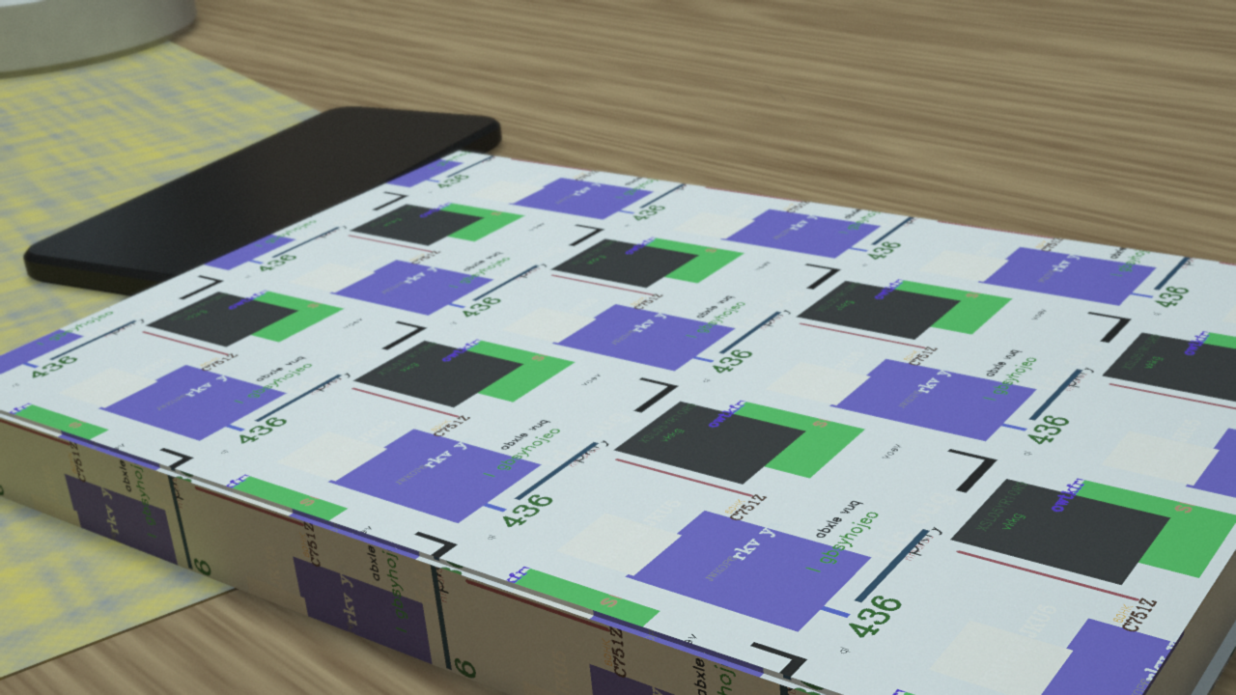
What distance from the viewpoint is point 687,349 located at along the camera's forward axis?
0.32 meters

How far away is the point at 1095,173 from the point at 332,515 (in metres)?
0.28

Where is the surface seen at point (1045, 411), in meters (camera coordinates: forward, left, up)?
(0.282, -0.076, -0.011)

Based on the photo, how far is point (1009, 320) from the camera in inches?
12.54

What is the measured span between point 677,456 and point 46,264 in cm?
23.8

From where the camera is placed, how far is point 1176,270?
33.4 centimetres

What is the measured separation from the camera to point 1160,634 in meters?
0.22

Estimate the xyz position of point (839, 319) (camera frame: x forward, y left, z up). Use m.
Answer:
(0.326, -0.045, 0.006)

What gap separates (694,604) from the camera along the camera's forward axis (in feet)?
0.78

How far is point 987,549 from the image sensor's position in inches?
9.58

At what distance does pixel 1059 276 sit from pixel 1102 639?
0.13 metres

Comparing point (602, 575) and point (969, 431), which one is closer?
point (602, 575)

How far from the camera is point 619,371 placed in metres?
0.31

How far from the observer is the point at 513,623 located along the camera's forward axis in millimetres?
248

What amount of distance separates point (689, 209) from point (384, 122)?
0.587 ft

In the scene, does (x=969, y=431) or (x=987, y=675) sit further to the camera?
(x=969, y=431)

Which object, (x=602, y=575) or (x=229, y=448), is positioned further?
(x=229, y=448)
